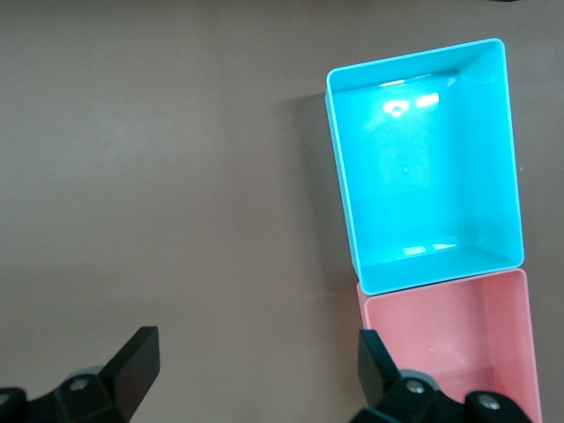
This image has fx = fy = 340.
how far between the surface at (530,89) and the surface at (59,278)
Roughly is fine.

86cm

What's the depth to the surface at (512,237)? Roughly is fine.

49cm

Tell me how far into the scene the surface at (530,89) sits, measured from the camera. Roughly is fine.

55cm

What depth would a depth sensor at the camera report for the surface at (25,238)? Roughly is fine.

58cm

